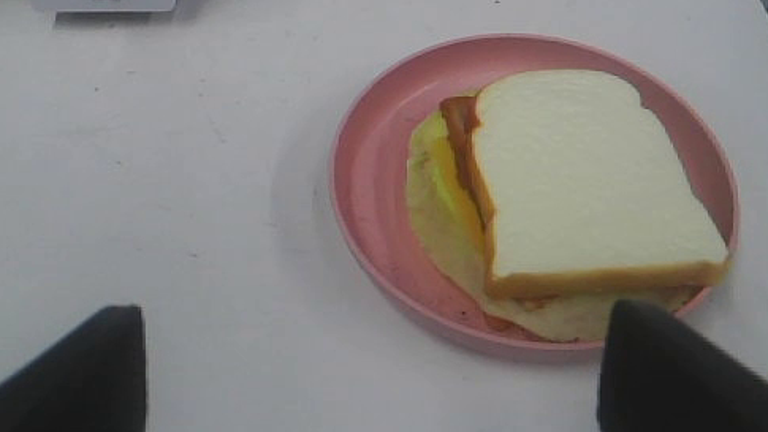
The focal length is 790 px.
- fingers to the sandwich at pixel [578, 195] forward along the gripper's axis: 241 mm
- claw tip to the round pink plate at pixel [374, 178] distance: 320 mm
